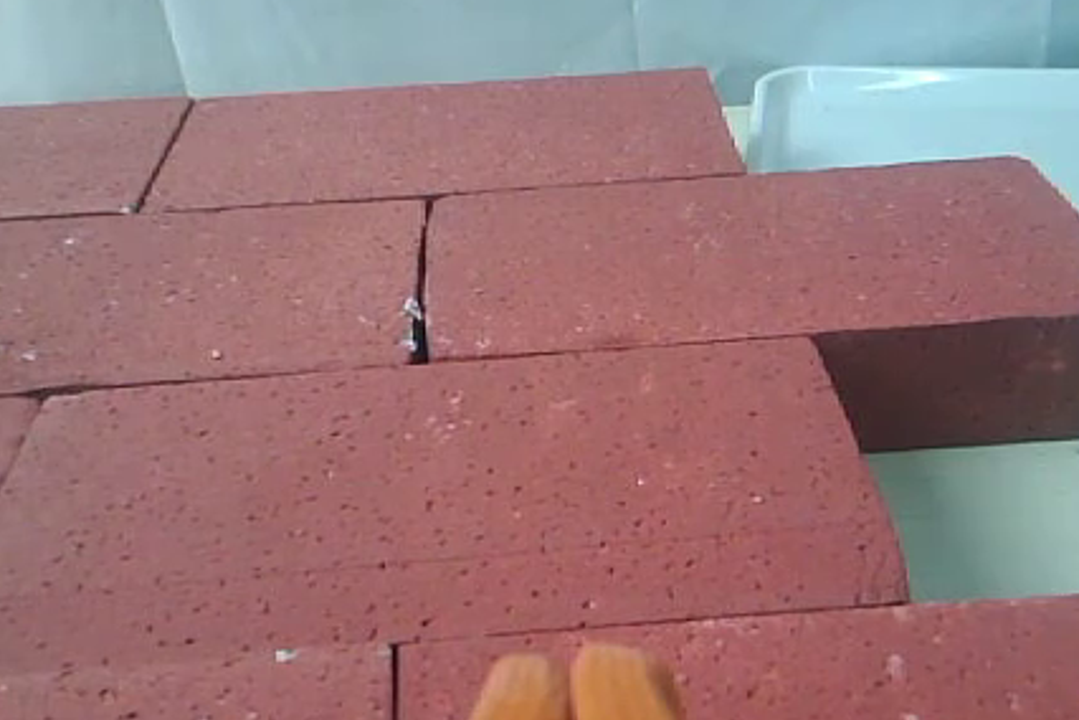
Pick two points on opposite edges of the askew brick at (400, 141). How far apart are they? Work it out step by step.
Real span ≈ 23.1 cm
Edges: (170, 155), (721, 123)
Span in pixels = √((721 − 170)² + (155 − 123)²) = 552 px
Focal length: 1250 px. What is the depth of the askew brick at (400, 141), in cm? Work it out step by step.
Depth = focal length × real span / span in pixels = 1250 × 23.1 / 552 = 52.3 cm
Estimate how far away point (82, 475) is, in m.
0.351
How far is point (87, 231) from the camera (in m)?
0.470
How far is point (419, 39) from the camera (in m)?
0.673
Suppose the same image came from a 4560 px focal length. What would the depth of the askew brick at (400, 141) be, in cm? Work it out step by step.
Depth = focal length × real span / span in pixels = 4560 × 23.1 / 552 = 190.8 cm
